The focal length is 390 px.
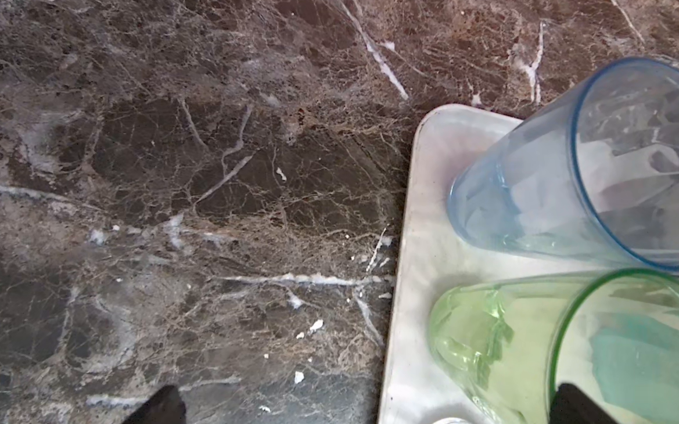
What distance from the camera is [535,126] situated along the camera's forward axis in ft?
0.566

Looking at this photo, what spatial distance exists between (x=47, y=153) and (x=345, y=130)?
18.5 cm

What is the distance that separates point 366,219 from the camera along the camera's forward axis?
27.3cm

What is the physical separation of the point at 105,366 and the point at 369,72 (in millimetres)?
242

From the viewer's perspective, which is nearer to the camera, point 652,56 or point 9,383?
point 9,383

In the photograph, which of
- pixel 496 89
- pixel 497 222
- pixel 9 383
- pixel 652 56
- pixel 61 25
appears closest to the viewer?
pixel 497 222

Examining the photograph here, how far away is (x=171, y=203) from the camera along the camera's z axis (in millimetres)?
255

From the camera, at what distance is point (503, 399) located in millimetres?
162

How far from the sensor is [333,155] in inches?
10.82

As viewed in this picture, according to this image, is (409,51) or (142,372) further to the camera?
(409,51)

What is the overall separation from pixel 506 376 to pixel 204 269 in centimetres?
18.1

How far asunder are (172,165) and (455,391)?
232 millimetres

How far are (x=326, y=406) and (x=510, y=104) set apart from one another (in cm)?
24.8

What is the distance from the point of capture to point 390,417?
258mm

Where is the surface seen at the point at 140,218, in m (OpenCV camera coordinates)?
(-0.122, 0.002, 0.252)

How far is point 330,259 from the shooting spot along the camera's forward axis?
266 mm

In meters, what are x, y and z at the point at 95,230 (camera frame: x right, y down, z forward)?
(-0.145, 0.009, 0.247)

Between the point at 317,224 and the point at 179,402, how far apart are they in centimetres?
17.1

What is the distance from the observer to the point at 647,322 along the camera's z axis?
0.160 m

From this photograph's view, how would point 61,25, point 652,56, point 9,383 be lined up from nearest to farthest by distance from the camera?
point 9,383 < point 61,25 < point 652,56

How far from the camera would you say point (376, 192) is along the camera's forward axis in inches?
10.89

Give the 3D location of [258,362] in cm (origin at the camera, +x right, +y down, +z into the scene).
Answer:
(-4.9, 8.6, 25.3)

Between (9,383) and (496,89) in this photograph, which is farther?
(496,89)
